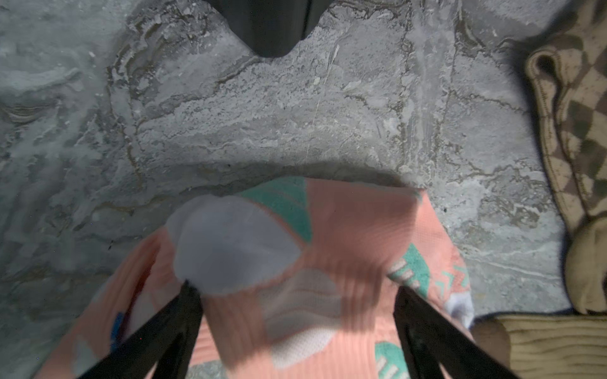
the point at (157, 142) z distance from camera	0.140 m
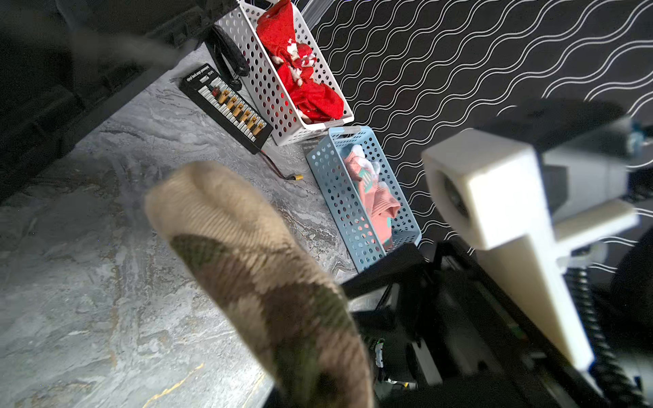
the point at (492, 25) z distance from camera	0.463 m
